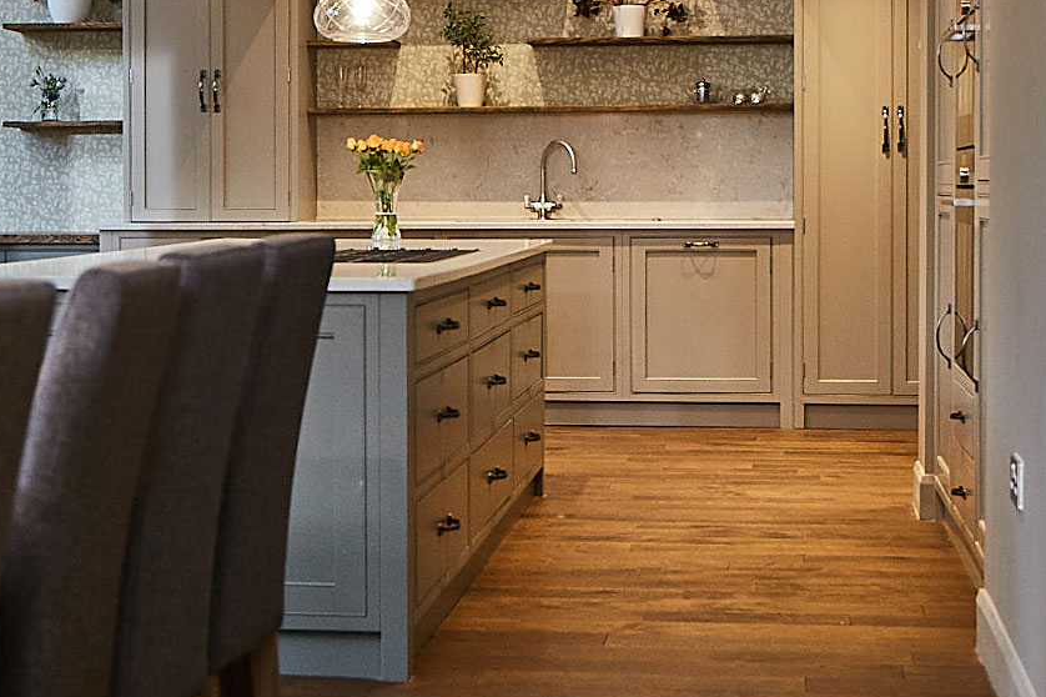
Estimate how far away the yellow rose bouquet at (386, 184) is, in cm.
576.6
